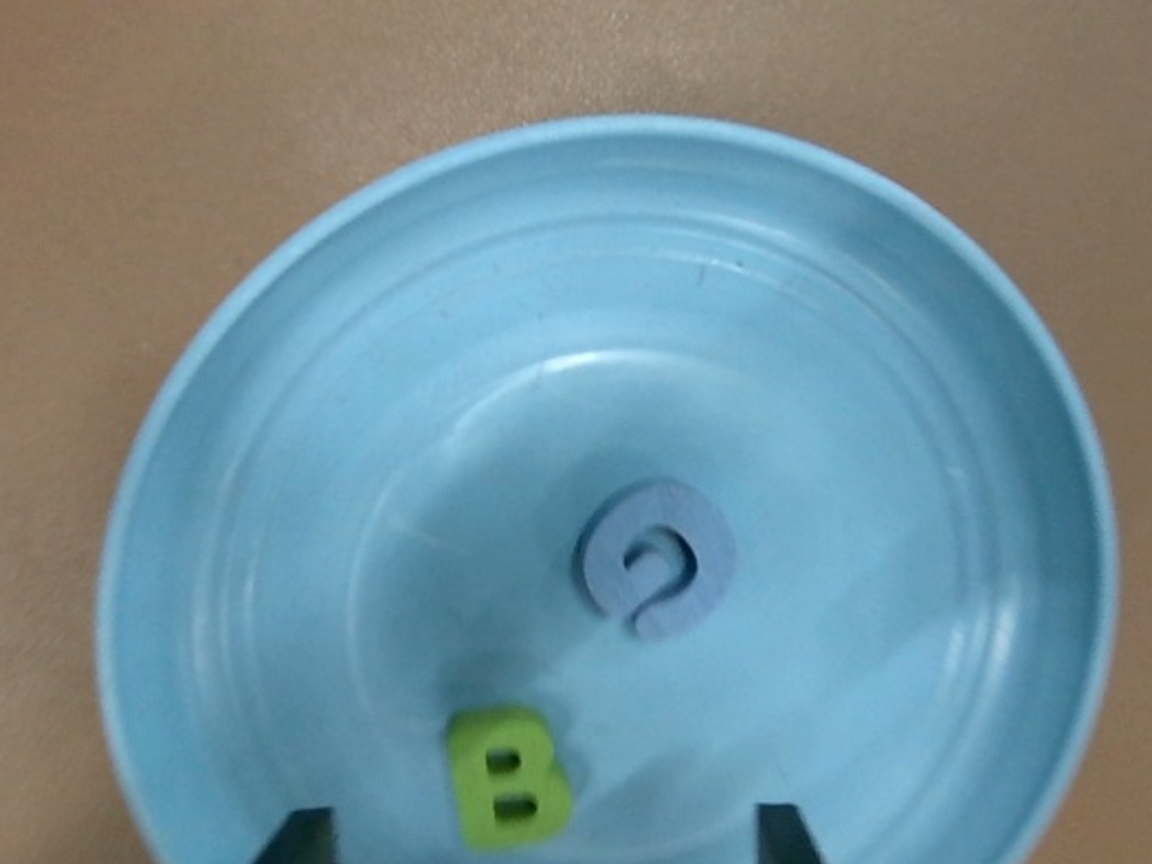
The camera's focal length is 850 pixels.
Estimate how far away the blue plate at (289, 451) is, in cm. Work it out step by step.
True size ≈ 19.3 cm
Edges: (102, 581), (1113, 581)
Apparent size = 1113 − 102 = 1011 px
Distance from the camera = focal length × true size ÷ apparent size = 850 × 19.3 ÷ 1011 = 16.2 cm
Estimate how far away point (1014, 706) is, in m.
0.190
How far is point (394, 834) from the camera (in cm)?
18.9
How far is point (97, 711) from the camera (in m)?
0.179
